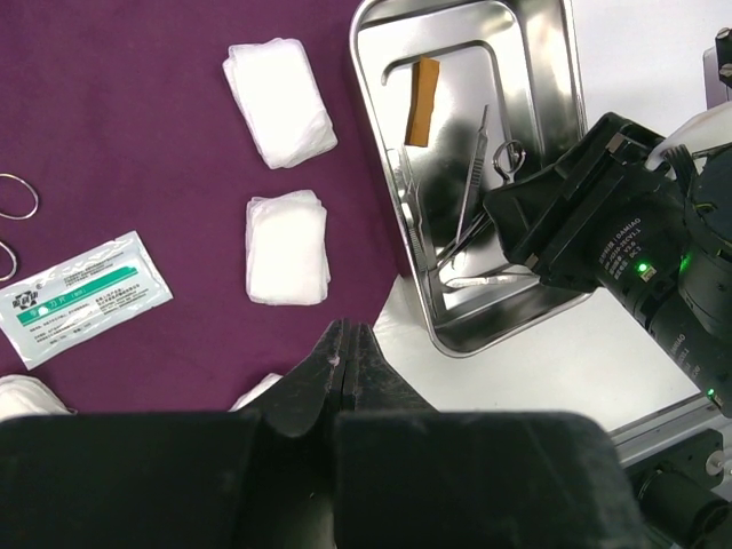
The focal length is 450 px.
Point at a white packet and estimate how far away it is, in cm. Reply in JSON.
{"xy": [60, 308], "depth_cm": 26.9}
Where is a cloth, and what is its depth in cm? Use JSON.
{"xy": [270, 77], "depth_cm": 26.9}
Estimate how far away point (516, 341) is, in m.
0.387
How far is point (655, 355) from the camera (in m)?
0.445
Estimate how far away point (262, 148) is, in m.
0.275
